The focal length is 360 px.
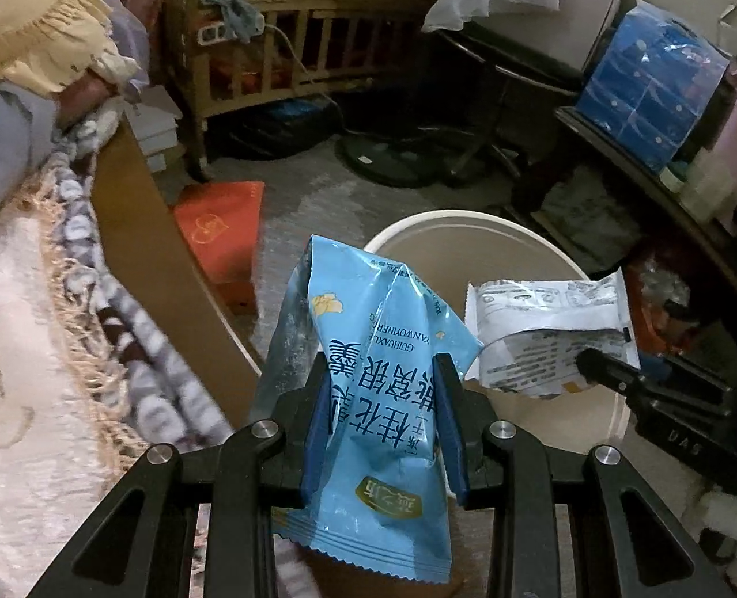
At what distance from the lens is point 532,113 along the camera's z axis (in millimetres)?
1044

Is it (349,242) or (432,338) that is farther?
(349,242)

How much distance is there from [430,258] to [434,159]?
926 mm

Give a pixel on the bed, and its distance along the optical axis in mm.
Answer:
(157, 226), 258 mm

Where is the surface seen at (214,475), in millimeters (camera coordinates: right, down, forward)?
(-36, 42, 70)

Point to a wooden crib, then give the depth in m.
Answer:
(284,25), 0.714 m

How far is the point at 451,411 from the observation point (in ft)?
0.296

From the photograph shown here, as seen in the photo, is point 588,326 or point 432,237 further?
point 432,237

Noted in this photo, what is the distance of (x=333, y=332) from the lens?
118 mm

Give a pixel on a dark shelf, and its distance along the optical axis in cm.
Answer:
(647, 174), 57.9 cm

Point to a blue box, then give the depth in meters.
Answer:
(647, 88), 0.500 meters

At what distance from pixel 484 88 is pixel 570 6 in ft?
1.571

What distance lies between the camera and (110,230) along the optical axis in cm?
24.5

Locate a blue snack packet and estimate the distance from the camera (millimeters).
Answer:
[373,410], 107 millimeters

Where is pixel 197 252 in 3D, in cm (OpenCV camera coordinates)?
(-35.5, -9.2, 67.1)

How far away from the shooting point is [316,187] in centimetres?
100.7

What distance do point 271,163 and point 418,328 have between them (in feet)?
3.482

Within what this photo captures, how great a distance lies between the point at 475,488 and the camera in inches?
2.57

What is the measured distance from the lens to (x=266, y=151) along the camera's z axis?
3.273 feet

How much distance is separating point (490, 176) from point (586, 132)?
1.894 feet

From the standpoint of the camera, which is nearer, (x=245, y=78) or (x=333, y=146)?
(x=245, y=78)

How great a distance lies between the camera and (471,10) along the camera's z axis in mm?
635
